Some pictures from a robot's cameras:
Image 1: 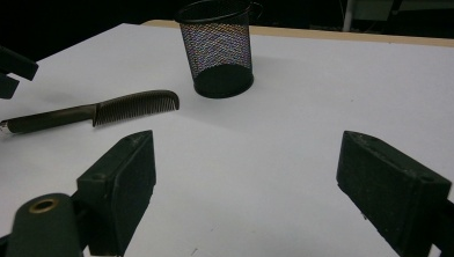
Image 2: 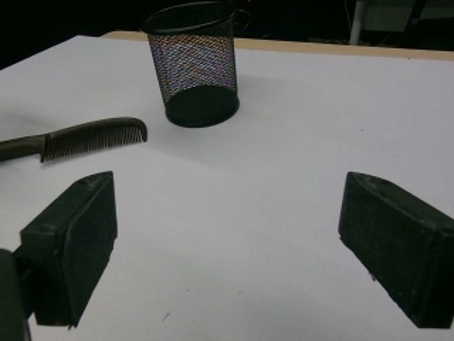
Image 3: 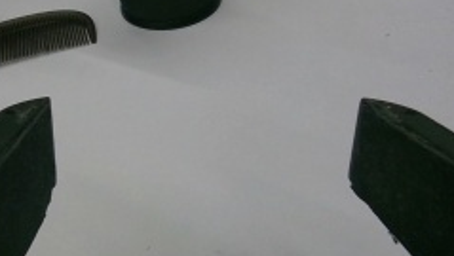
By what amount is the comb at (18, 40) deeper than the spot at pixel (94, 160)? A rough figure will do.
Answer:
3 in
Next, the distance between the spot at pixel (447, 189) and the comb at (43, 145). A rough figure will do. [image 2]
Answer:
14 in
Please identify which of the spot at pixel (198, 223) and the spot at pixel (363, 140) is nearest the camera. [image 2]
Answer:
the spot at pixel (198, 223)
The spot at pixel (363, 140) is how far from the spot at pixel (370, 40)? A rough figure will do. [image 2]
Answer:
66 in
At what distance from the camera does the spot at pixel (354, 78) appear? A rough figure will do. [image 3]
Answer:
10 in
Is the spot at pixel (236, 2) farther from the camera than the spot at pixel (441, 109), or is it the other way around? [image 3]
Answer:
the spot at pixel (236, 2)
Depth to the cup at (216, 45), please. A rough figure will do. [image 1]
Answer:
11 in
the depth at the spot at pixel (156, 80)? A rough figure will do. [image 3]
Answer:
10 in
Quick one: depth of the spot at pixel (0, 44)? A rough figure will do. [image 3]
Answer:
11 in
